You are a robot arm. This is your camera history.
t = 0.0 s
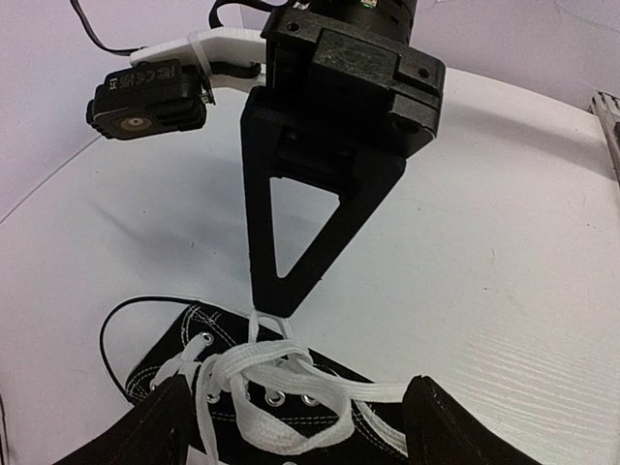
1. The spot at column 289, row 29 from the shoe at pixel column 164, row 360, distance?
17.1 centimetres
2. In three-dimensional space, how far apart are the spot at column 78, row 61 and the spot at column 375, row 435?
61.3 centimetres
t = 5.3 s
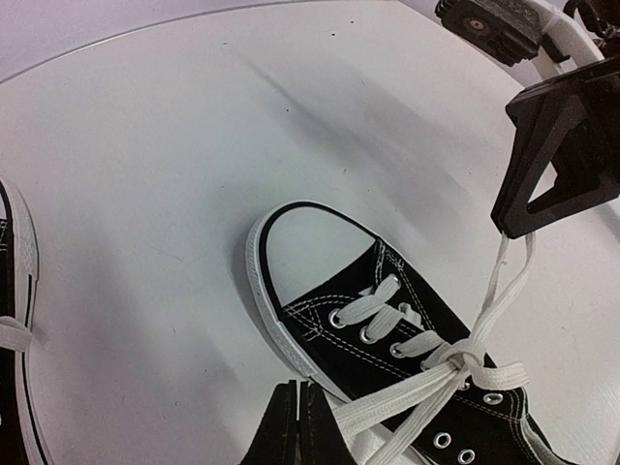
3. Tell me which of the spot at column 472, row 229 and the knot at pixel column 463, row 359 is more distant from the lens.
The spot at column 472, row 229
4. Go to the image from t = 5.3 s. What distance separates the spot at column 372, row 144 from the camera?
28.4 centimetres
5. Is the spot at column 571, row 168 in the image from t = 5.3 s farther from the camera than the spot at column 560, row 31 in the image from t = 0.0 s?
No
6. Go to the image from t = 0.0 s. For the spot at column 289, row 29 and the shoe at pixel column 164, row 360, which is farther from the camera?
The shoe at pixel column 164, row 360
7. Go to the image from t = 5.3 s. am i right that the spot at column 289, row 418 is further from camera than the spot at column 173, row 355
No
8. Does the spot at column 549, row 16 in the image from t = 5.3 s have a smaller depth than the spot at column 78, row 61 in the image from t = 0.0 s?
Yes
